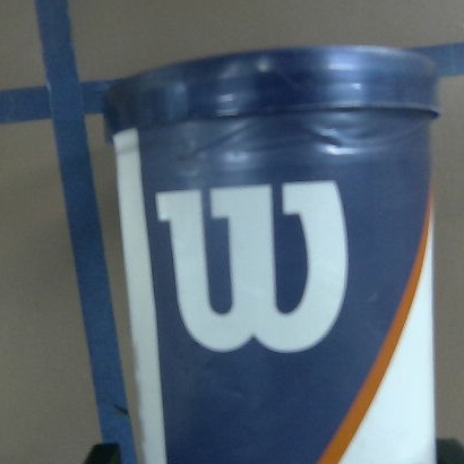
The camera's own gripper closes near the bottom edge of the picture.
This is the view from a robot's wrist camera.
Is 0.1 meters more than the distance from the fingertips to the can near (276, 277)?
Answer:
yes
